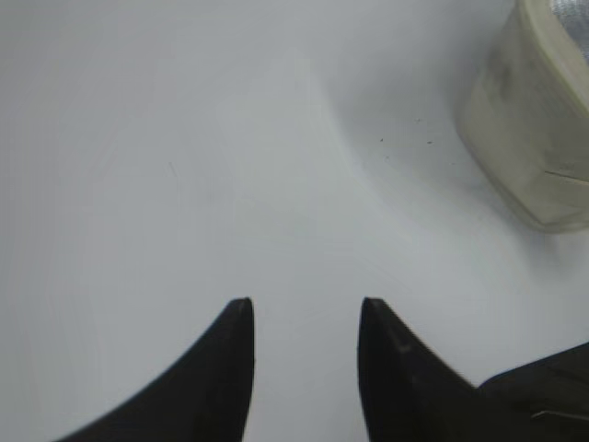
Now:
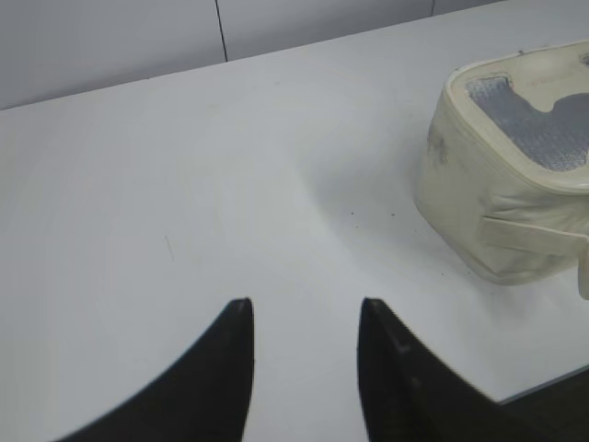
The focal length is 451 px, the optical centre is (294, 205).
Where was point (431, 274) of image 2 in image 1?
[468, 219]
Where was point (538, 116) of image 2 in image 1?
out of view
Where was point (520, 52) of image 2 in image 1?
out of view
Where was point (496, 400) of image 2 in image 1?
[525, 362]
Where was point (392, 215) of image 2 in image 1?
[429, 142]
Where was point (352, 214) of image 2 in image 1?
[382, 140]
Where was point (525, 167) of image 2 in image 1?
out of view
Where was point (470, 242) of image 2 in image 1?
[520, 189]
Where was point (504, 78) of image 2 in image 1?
out of view
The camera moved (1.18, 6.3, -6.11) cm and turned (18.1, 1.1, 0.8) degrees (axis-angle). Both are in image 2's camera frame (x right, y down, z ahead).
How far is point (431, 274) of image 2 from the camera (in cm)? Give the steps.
In image 1: (468, 219)
Lens distortion: small
Corrected for the turn = (468, 219) rotated by (-18.1, -1.1, -0.8) degrees = (470, 365)
Disparity in y = 365 − 274 = 91 px
Pixels from centre = 365 − 205 = 160 px
Depth = (focal length × move down − pixels from centre × move ahead) / disparity = (451 × 6.3 − 160 × (-6.11)) / 91 = (2841.3 − (-977.6)) / 91 = 3818.9 / 91 = 42.0 cm
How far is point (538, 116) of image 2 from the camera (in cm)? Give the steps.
In image 1: out of view, so can't triangulate
Depth by eye ≈ 35.8 cm
